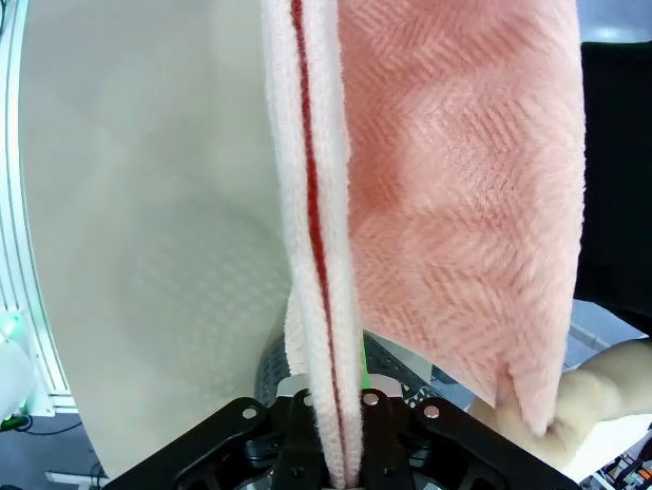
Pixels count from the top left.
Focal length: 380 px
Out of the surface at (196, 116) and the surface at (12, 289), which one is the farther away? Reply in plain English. The surface at (12, 289) is deeper.
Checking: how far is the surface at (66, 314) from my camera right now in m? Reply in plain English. I'd estimate 0.450 m.
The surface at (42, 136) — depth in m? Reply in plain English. Roughly 0.390 m.
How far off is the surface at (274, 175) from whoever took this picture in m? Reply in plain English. About 0.481 m.
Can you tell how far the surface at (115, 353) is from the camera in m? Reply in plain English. It's about 0.480 m away.
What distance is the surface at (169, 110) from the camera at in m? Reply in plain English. It's 0.429 m away.
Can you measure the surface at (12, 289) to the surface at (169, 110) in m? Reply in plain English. Straight line: 0.480 m.
